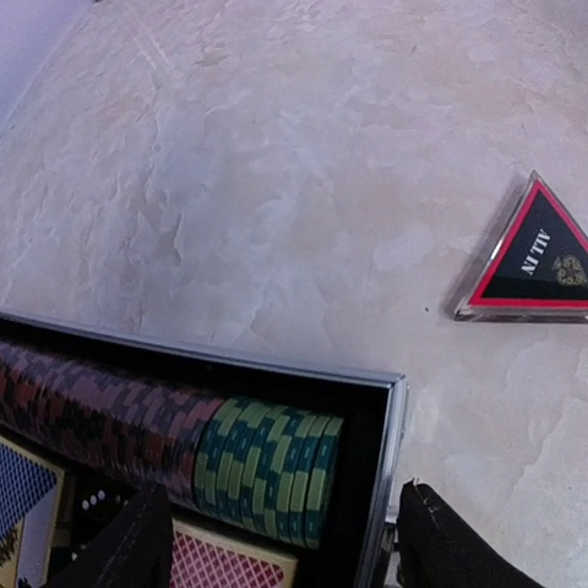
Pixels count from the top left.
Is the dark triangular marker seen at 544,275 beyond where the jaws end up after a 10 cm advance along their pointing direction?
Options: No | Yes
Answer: No
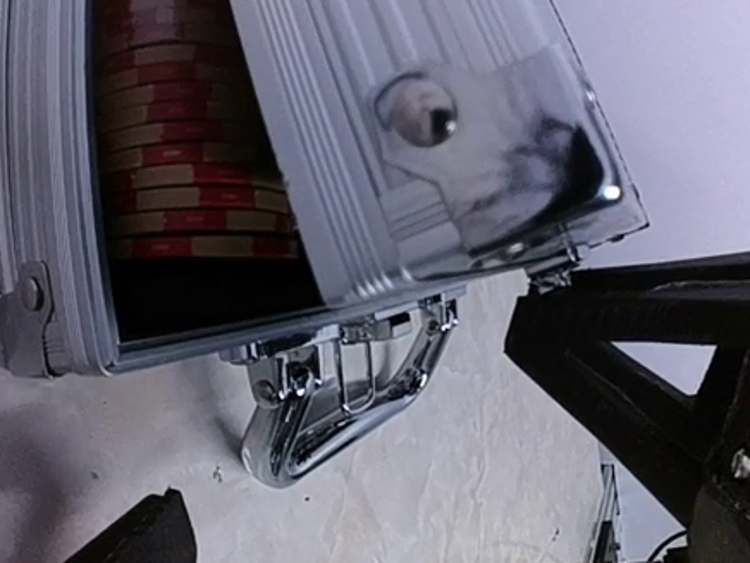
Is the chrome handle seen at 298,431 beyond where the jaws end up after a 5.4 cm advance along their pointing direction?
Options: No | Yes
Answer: No
